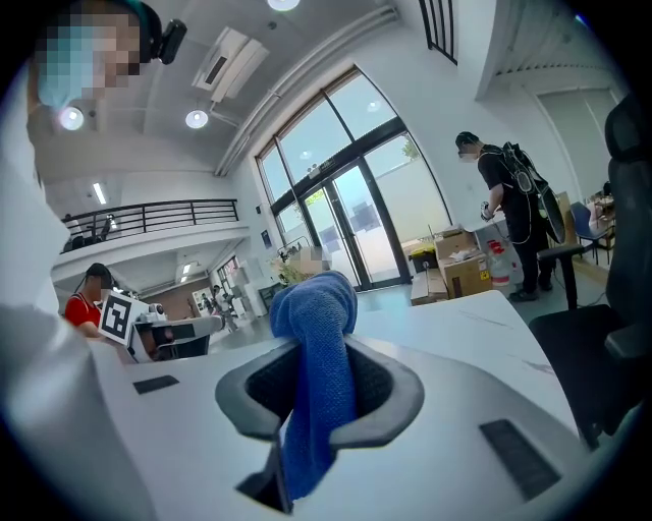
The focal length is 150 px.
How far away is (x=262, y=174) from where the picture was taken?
3792 mm

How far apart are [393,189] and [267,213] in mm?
2931

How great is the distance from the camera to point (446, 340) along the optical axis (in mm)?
259

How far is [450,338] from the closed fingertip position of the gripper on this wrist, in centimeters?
34.7

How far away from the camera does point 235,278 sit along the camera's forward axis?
4.407 m

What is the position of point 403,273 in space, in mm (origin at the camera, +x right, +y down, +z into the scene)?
(1383, 274, 2456)

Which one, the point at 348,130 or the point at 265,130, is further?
the point at 265,130

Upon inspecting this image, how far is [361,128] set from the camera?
2.274 metres

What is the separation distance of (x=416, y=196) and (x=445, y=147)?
85.7 cm

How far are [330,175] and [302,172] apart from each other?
77.3 cm

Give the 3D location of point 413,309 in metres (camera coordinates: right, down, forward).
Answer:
(0.288, 0.169, 0.439)

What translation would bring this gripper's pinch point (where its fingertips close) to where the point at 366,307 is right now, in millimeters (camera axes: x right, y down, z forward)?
(670, 731, 2161)

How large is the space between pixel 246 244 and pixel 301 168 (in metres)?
2.763

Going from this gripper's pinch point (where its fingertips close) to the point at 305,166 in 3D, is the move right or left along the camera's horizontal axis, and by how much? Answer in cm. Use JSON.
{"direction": "left", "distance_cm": 39.5}

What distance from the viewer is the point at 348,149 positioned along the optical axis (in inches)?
97.19

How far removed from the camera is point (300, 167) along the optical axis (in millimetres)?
3166

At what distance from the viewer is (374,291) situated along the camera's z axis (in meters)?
2.784

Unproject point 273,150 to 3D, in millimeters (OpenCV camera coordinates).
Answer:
(-1314, -2835, 3474)

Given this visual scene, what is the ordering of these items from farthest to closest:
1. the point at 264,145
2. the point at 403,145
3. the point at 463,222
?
the point at 264,145 → the point at 403,145 → the point at 463,222

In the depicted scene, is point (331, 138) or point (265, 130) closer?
point (331, 138)

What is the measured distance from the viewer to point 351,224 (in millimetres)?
2834

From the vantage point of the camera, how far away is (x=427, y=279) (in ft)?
5.575

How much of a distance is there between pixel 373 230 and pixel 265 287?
3.124 metres

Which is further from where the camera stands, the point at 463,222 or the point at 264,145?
the point at 264,145

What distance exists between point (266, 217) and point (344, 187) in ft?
6.736

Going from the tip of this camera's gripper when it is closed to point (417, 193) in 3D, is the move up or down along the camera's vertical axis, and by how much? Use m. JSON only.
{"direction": "up", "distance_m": 1.051}

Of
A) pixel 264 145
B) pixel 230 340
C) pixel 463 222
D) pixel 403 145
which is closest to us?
pixel 463 222
